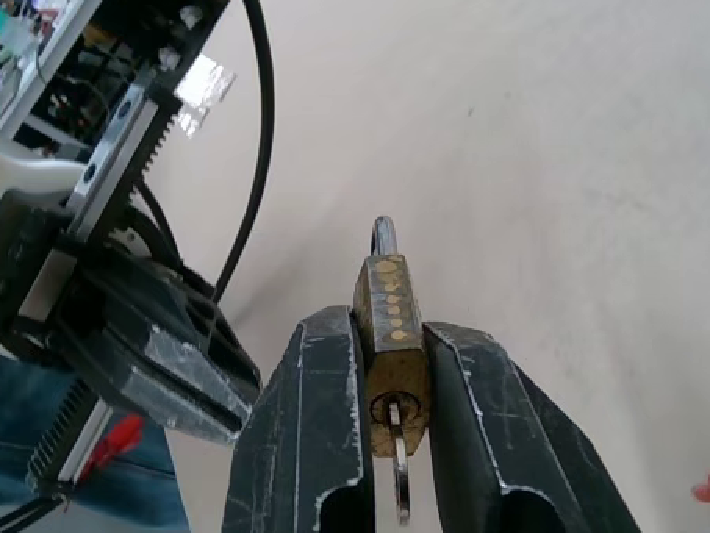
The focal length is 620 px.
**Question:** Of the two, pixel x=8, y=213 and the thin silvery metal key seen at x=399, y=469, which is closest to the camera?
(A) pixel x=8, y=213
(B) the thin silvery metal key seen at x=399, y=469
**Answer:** B

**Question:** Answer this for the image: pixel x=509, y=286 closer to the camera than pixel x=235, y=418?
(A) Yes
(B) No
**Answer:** B

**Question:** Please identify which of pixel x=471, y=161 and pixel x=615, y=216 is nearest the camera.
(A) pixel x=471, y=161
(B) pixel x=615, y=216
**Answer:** B

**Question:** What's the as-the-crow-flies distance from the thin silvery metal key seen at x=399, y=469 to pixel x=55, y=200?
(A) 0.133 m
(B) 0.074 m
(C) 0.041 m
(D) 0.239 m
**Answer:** A

